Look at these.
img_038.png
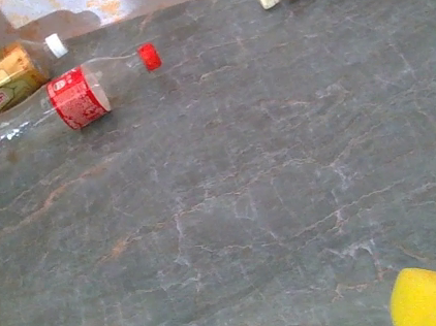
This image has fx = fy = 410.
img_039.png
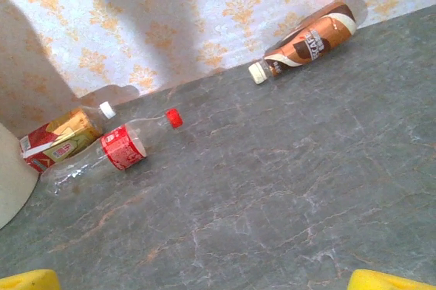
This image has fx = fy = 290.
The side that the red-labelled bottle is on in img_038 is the left.
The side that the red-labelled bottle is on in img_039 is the left.
